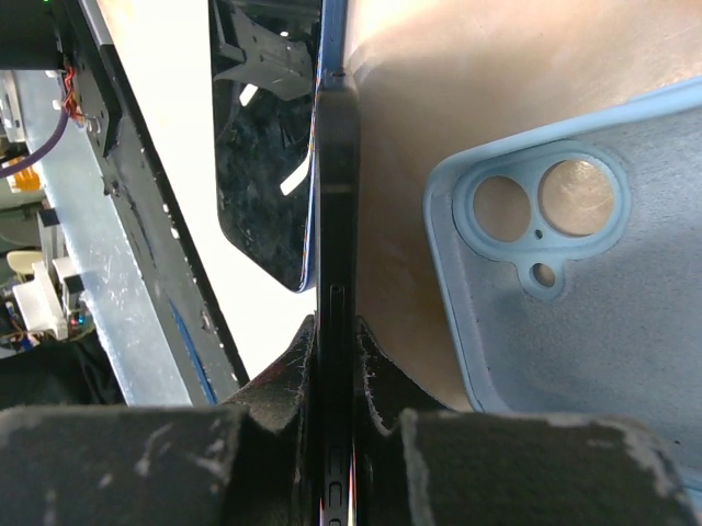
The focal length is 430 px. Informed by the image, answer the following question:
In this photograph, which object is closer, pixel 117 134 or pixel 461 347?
pixel 461 347

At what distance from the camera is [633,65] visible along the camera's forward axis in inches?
3.02

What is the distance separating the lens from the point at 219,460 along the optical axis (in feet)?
0.104

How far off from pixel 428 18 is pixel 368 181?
4.9cm

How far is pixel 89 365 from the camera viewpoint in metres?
1.001

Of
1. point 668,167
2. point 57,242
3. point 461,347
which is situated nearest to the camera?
point 668,167

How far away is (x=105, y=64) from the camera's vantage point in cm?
30.7

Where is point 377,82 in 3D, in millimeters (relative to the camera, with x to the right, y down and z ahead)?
(8, -53, 123)

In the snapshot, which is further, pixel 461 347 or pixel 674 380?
pixel 461 347

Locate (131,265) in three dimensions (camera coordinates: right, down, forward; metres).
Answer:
(-0.210, -0.001, 0.409)

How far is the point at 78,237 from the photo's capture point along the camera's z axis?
0.600 metres

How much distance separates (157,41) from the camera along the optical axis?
23.1cm

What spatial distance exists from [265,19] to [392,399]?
0.422 ft

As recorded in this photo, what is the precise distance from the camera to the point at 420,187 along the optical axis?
0.122 metres

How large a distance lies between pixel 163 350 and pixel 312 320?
0.320m

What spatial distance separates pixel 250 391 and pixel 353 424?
2.9 cm

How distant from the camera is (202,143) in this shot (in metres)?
0.224
